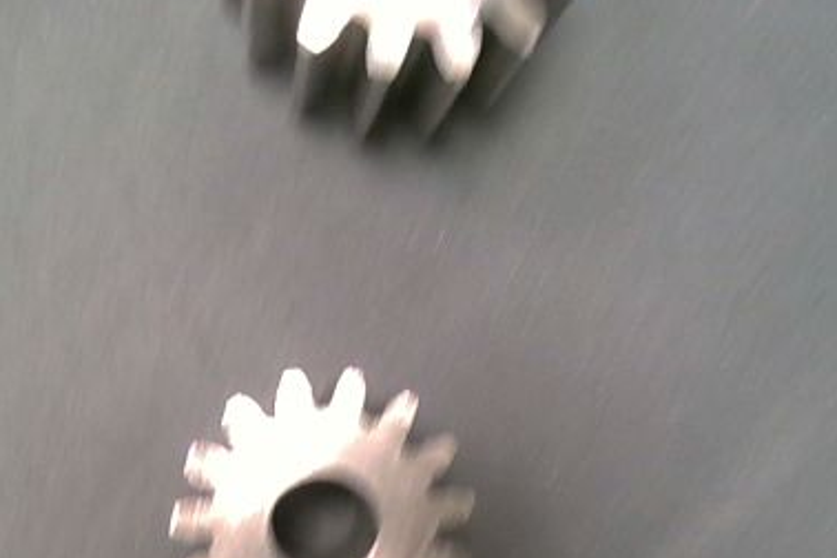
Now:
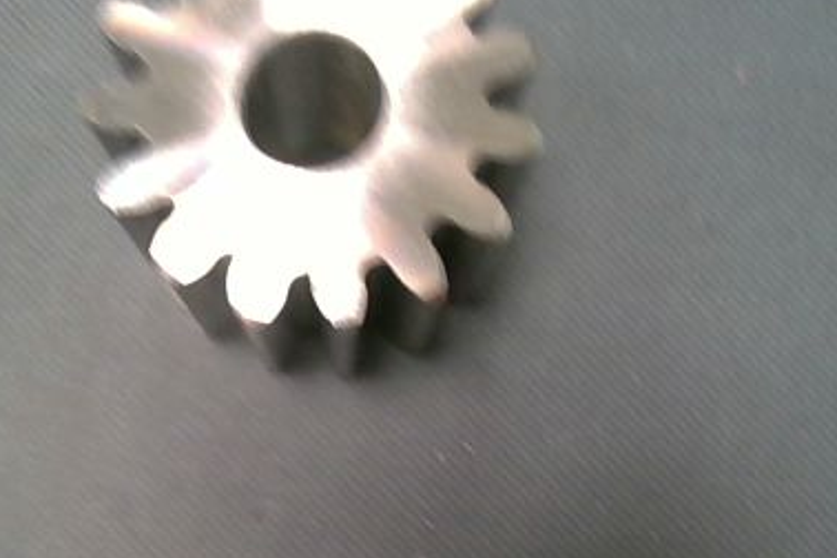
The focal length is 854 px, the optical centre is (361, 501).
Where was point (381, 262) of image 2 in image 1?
[432, 30]
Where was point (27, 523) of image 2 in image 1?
[40, 176]
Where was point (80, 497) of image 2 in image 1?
[95, 168]
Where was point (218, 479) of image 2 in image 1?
[221, 193]
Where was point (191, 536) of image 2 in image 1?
[183, 235]
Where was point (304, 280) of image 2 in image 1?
[364, 20]
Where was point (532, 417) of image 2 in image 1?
[498, 230]
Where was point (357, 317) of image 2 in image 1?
[394, 73]
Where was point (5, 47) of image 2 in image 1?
out of view
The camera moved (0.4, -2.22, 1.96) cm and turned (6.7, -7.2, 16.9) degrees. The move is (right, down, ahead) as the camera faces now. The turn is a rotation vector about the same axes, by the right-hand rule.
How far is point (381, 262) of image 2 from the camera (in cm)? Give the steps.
Match in image 1: (432, 30)
Lens distortion: small
With the camera's turn undone = (432, 30) rotated by (-6.7, 7.2, -16.9) degrees = (413, 133)
Disparity in y = 133 - 262 = -129 px
Pixels from centre = 133 - 501 = -368 px
Depth = (focal length × move down - pixels from centre × move ahead) / disparity = (854 × (-2.22) - (-368) × 1.96) / (-129) = (-1895.88 - (-721.28)) / (-129) = -1174.6 / (-129) = 9.1 cm
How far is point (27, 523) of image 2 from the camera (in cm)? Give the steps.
Match in image 1: (40, 176)
Lens distortion: small
With the camera's turn undone = (40, 176) rotated by (-6.7, 7.2, -16.9) degrees = (104, 379)
Disparity in y = 379 - 523 = -144 px
Pixels from centre = 379 - 501 = -122 px
Depth = (focal length × move down - pixels from centre × move ahead) / disparity = (854 × (-2.22) - (-122) × 1.96) / (-144) = (-1895.88 - (-239.12)) / (-144) = -1656.76 / (-144) = 11.5 cm
